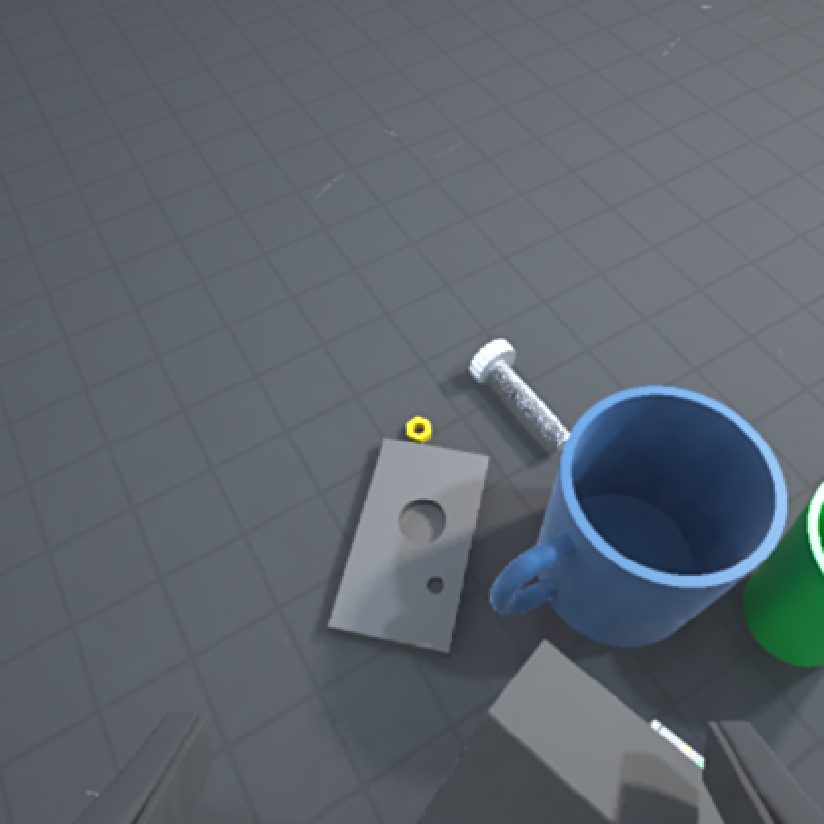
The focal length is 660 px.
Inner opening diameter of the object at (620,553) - 8 cm
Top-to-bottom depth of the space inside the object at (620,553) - 10 cm
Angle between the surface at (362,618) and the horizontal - 0 deg
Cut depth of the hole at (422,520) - 1 cm
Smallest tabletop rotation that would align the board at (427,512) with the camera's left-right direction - 77 deg
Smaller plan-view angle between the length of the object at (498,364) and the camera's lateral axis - 57 deg
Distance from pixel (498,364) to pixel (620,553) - 13 cm
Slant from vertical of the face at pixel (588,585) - 0 deg
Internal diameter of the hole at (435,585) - 1 cm
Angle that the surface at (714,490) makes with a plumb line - 0 deg
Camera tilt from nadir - 32 deg
